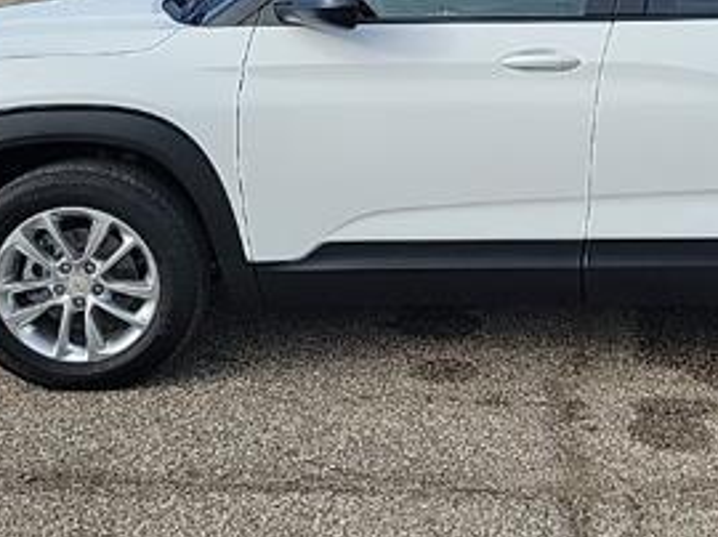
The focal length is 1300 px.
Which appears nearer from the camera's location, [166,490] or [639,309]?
[166,490]

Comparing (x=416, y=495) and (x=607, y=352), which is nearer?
(x=416, y=495)

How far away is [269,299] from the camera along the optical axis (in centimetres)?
428

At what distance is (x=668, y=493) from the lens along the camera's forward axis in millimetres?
3661

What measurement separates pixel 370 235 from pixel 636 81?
0.97m

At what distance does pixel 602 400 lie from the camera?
4285 mm

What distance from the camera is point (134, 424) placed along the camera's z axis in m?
4.19

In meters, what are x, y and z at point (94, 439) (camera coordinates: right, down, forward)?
(-0.77, 0.50, 4.09)

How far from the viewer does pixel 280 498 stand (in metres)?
3.70

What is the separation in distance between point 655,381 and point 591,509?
0.95 meters

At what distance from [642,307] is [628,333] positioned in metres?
0.23

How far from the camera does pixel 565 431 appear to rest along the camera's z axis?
407 centimetres

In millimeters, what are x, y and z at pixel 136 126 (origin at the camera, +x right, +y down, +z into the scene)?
(-679, -445, 4133)

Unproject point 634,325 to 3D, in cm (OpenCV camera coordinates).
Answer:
(105, 22, 492)

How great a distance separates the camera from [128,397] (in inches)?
172

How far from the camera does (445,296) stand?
421cm

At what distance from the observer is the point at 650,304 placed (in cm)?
423

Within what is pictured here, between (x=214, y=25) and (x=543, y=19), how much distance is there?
3.42 feet

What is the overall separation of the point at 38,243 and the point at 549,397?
5.61 ft

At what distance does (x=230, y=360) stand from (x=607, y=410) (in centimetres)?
133

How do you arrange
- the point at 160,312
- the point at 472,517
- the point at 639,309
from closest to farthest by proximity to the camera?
the point at 472,517, the point at 160,312, the point at 639,309

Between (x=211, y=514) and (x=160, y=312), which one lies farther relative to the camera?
(x=160, y=312)

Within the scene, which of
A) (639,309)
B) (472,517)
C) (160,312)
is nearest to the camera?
(472,517)
